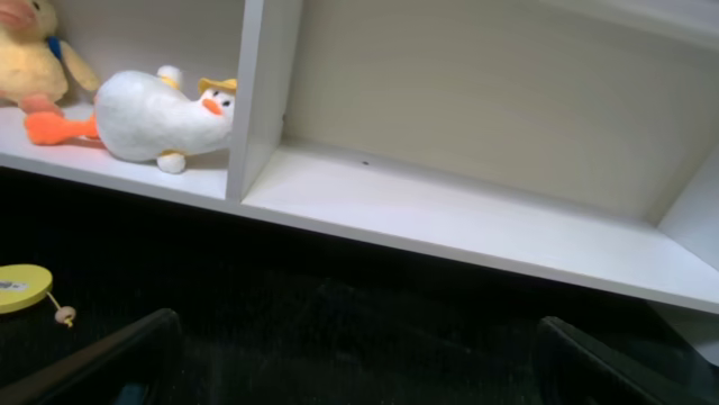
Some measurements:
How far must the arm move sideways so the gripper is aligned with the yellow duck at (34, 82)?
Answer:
322 millimeters left
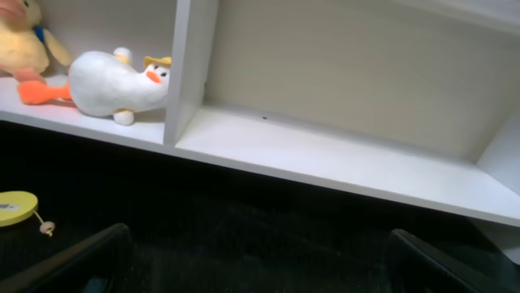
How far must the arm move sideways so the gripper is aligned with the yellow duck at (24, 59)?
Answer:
322 millimeters left
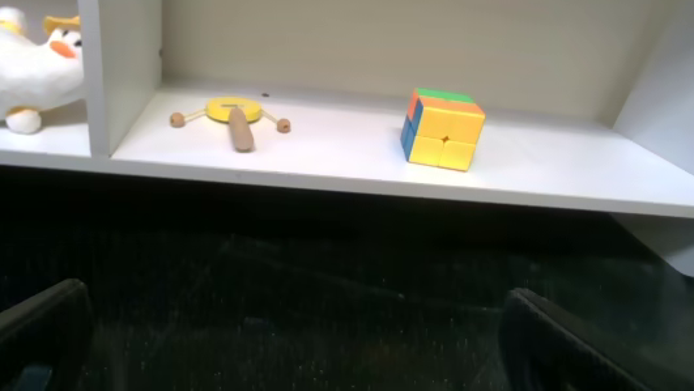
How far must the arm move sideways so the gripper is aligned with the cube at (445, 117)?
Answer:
107 millimeters right
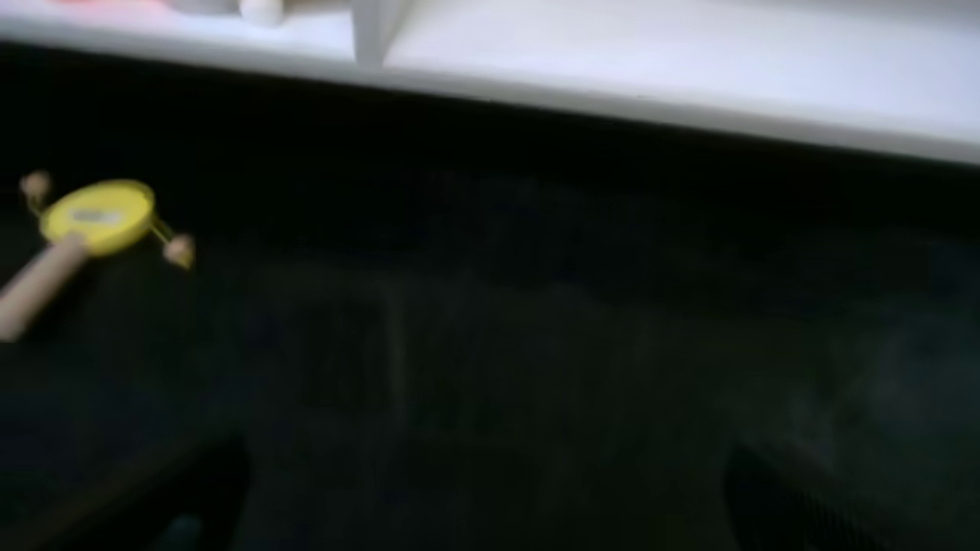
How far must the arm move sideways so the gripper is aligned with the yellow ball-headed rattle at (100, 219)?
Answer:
213 millimeters left
